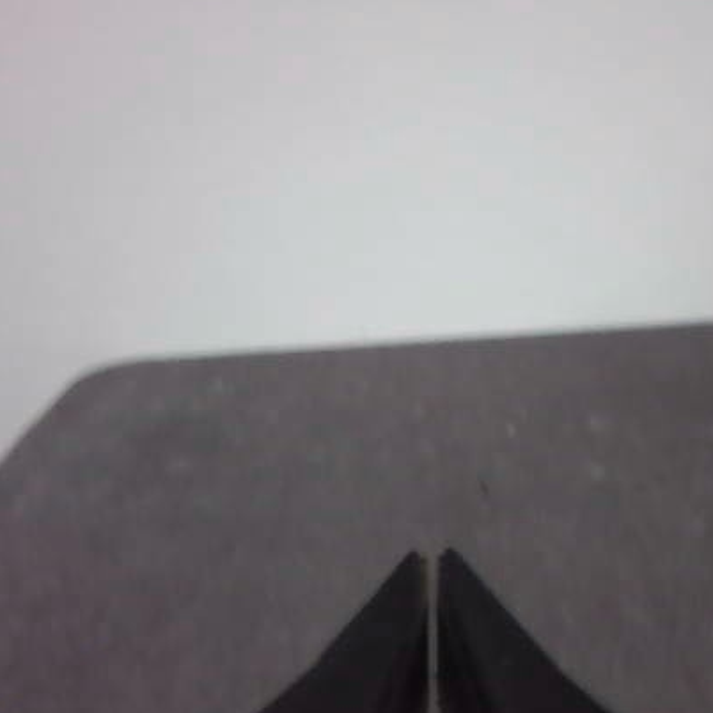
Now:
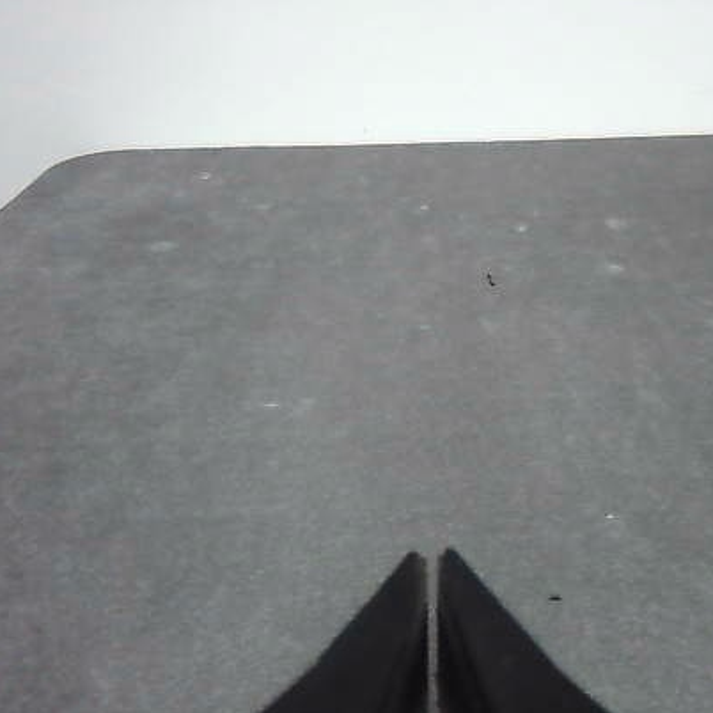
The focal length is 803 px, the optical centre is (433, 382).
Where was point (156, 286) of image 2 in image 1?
[174, 508]
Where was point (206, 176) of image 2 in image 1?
[218, 386]
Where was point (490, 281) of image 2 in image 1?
[483, 489]
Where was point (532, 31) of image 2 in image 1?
[512, 245]
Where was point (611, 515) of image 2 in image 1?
out of view
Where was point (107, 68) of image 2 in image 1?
[130, 292]
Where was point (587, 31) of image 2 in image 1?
[561, 243]
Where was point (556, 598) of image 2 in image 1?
out of view
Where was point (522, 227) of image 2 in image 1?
[511, 431]
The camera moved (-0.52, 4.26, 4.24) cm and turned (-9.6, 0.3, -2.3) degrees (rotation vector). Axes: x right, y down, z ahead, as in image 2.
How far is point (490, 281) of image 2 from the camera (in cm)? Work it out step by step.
Match in image 1: (483, 489)
Lens distortion: small
Without the rotation = (483, 489) rotated by (9.6, -0.3, 2.3) degrees = (477, 356)
Shift in y = 356 - 281 = 75 px
Pixels from centre = 356 - 382 = -26 px
Depth = (focal length * move down - pixels from centre * move ahead) / shift = (803 * 4.26 - (-26) * 4.24) / 75 = (3420.78 - (-110.24)) / 75 = 3531.02 / 75 = 47.1 cm
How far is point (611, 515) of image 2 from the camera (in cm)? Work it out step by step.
Match in image 1: out of view, so can't triangulate
Estimated depth ≈ 30.4 cm
